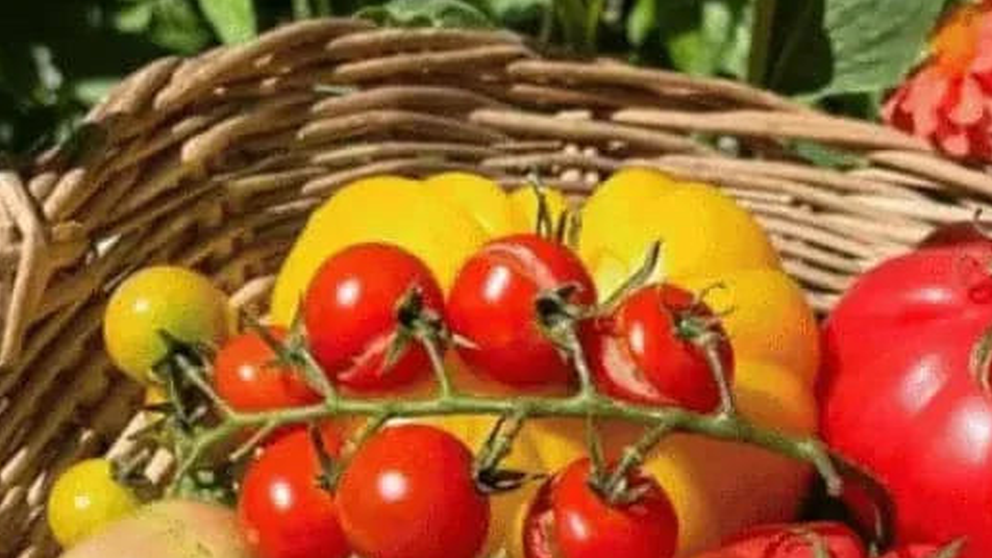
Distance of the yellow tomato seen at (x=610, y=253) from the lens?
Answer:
65.8 centimetres
